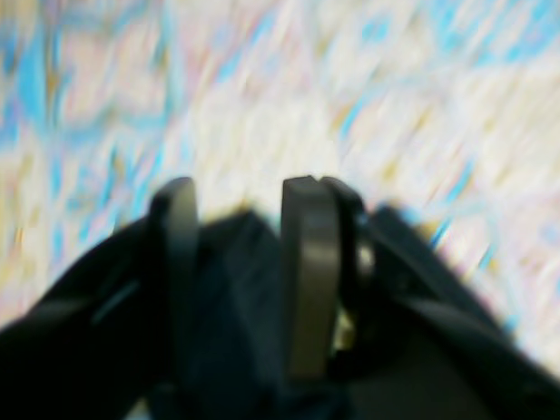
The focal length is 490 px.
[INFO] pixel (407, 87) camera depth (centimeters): 35
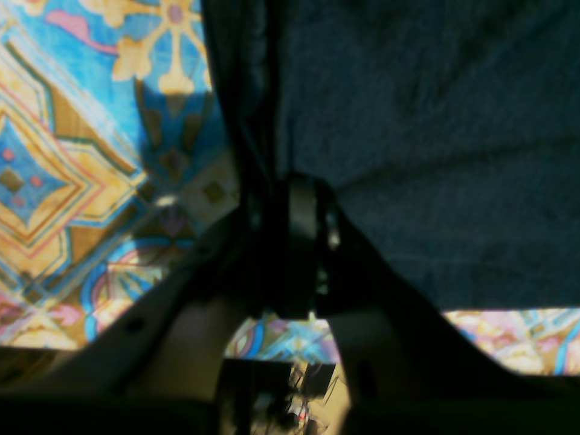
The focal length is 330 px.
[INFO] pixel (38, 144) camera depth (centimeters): 12
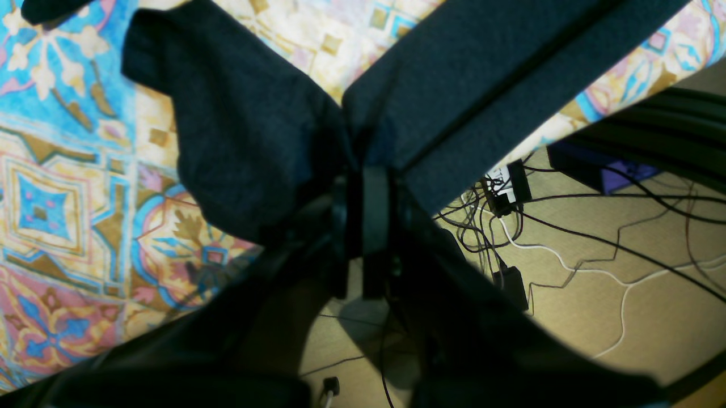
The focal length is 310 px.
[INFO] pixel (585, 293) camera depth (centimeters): 128
